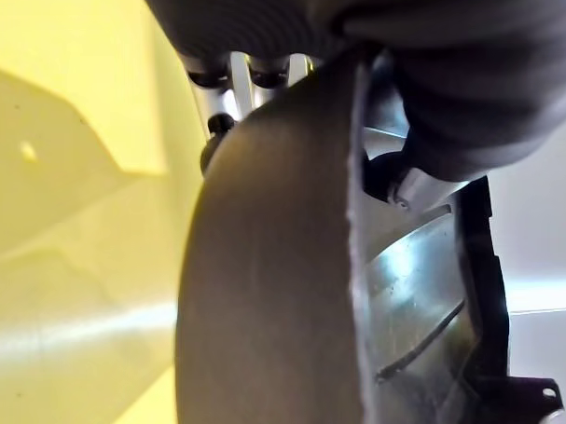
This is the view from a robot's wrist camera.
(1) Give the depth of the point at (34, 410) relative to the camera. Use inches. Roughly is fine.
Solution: That's 5 in.
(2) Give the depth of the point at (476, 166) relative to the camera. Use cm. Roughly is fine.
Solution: Its depth is about 7 cm.
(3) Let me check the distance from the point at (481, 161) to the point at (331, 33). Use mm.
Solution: Close to 46 mm.
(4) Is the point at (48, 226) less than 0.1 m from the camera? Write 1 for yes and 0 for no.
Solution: 0
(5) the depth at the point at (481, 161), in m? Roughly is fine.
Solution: The point at (481, 161) sits about 0.07 m away.
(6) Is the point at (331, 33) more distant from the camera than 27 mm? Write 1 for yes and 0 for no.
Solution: 1
